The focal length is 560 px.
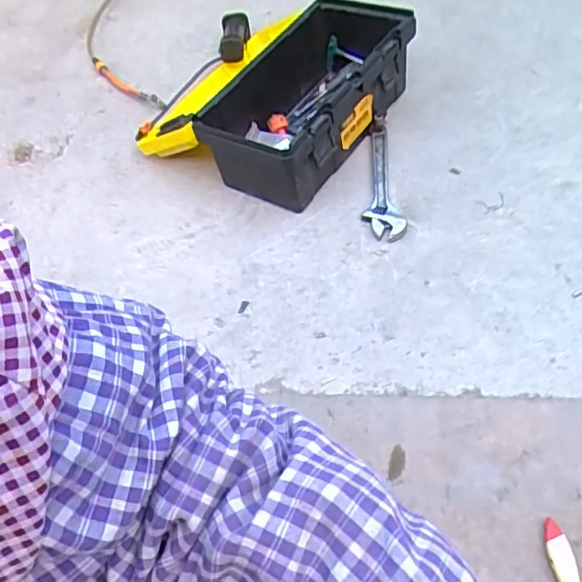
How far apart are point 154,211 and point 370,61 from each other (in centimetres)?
50.3

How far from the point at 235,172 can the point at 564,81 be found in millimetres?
731

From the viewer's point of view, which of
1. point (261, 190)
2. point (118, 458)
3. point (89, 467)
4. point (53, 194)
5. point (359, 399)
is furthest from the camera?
point (53, 194)

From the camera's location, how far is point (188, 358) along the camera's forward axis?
30.4 cm

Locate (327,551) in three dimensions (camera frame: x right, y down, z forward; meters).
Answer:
(0.017, 0.120, 0.255)

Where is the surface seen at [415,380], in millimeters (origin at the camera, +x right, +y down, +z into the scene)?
(180, 130, 815)

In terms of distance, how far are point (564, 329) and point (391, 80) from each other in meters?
0.62

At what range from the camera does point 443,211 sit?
3.358ft

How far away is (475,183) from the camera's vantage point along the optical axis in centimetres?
104.1

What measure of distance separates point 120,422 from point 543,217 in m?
0.90

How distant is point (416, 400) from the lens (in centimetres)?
78.6

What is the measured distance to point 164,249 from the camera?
1041 millimetres

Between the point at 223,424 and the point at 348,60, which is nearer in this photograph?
the point at 223,424

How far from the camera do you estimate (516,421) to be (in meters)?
0.73

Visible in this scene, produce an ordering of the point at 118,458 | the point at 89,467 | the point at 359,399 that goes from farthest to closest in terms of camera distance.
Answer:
the point at 359,399
the point at 118,458
the point at 89,467

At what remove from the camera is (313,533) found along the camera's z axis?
25.6cm

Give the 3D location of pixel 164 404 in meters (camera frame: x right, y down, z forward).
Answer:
(-0.064, 0.057, 0.279)

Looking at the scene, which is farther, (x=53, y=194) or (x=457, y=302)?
(x=53, y=194)

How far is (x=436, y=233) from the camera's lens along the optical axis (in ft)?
3.22

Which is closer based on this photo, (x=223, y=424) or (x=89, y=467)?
(x=89, y=467)

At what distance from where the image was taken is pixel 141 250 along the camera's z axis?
104.3cm

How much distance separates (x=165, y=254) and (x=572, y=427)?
2.331ft

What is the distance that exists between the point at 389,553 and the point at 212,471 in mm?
88
